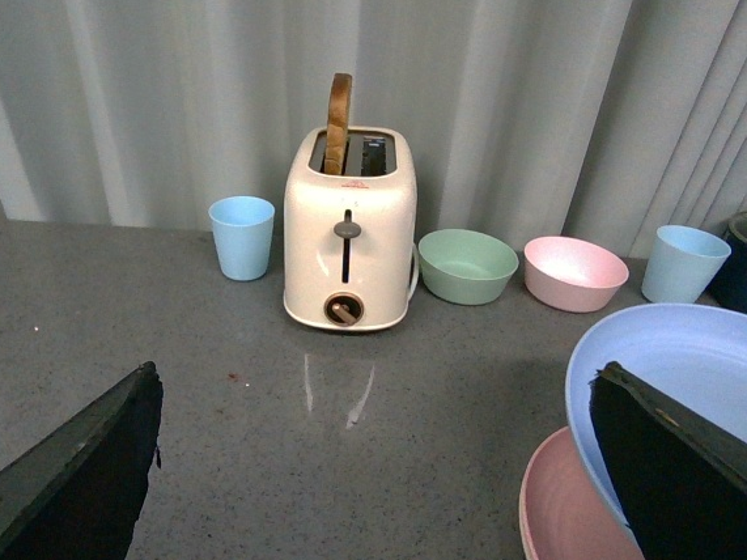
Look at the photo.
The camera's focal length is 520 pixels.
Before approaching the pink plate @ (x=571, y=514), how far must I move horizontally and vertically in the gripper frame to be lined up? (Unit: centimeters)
Right 16.8 cm, down 27.1 cm.
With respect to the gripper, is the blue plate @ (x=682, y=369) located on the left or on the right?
Right.
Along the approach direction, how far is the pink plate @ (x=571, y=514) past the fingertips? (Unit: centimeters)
~16.0 cm.
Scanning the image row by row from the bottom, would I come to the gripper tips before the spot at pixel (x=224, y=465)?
No.
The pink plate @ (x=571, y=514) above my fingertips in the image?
No.
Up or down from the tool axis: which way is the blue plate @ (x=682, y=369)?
Down.
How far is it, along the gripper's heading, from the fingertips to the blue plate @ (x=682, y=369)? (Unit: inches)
~7.6 in.
